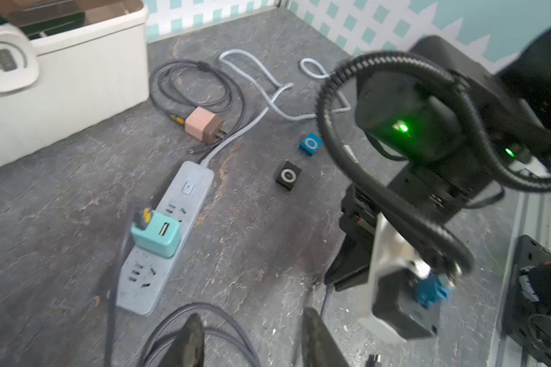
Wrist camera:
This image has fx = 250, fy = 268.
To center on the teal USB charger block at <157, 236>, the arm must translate left.
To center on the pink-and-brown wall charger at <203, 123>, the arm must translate left.
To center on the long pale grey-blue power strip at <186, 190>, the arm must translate left.
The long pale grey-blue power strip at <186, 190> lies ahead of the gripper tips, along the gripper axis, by 21 cm.
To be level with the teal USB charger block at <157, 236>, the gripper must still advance 13 cm.
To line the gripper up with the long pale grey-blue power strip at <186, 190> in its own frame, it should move 8 cm left and 6 cm down.
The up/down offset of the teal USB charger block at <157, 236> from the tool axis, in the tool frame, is 6 cm down.
